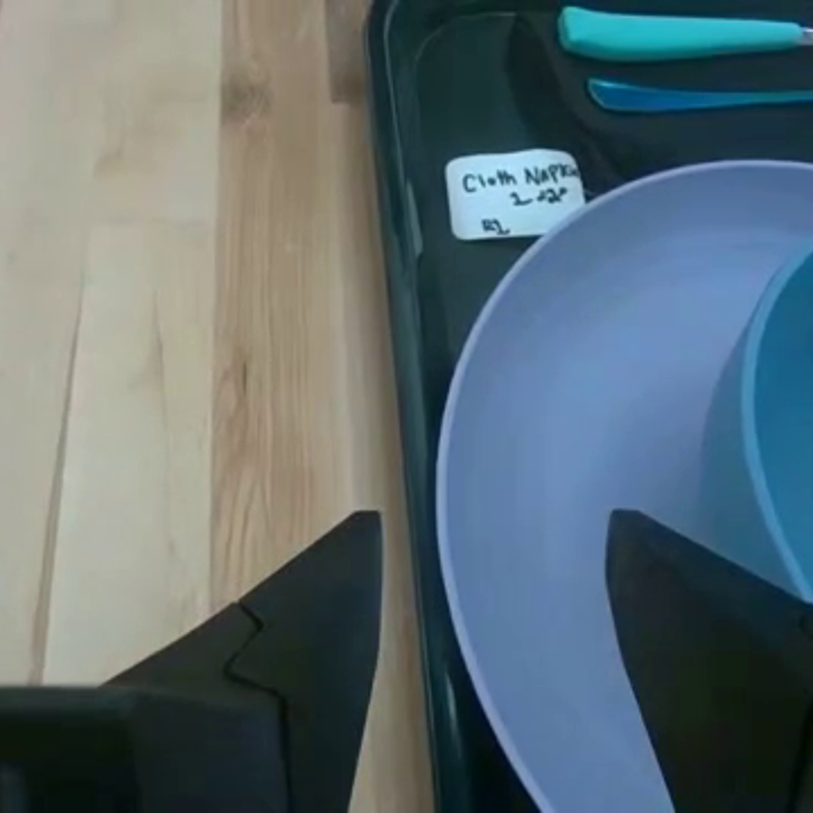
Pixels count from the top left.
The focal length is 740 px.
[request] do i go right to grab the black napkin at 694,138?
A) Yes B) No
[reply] A) Yes
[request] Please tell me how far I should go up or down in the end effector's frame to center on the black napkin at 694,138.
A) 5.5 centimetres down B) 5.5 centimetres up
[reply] B) 5.5 centimetres up
